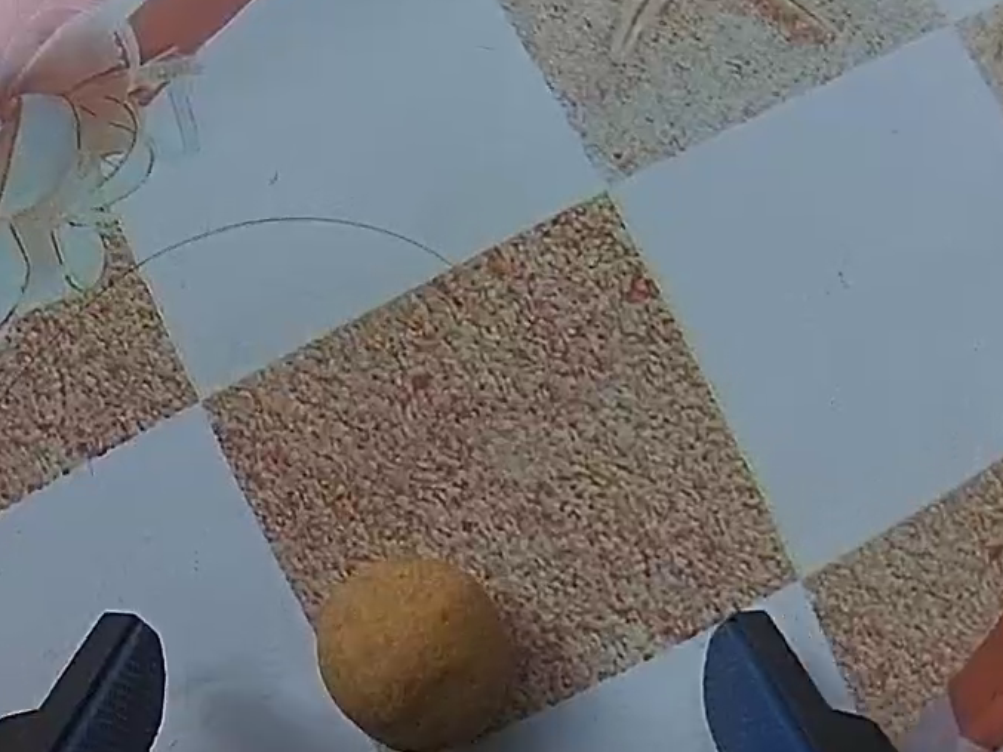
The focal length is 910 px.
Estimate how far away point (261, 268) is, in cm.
13.0
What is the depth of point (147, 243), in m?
0.13
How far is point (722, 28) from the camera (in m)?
0.12
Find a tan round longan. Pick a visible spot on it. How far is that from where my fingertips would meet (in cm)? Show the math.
Where the fingertips would meet: at (438, 644), depth ≈ 12.9 cm
Tan round longan: at (412, 652), depth ≈ 11.0 cm
Forward = object depth - fingertip depth = 11.0 - 12.9 = -1.9 cm
Right of the fingertips ≈ -0.3 cm
Down from the fingertips ≈ -0.5 cm
Total distance = √(forward² + right² + down²) = √((-1.9)² + (-0.3)² + (-0.5)²) = 2.0 cm
